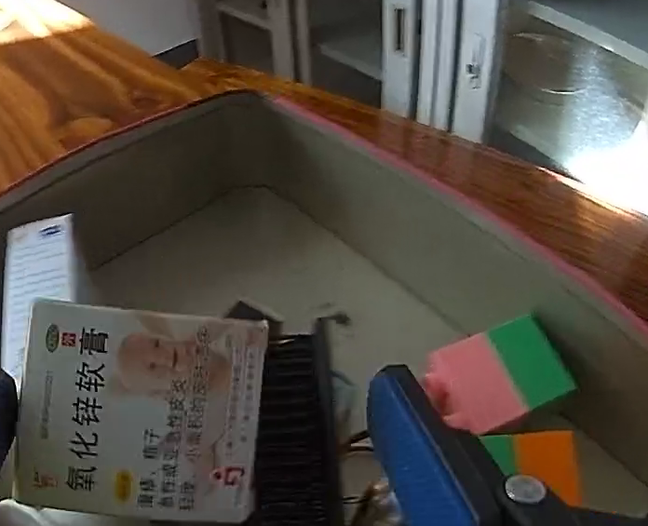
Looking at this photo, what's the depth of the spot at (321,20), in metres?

About 1.250 metres.

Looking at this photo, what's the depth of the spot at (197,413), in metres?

About 0.107 metres.

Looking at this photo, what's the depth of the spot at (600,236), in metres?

About 0.704 metres.

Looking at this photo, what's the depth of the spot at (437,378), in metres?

About 0.172 metres.

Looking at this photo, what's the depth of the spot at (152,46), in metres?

About 1.478 metres.

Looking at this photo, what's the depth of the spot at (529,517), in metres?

About 0.074 metres.

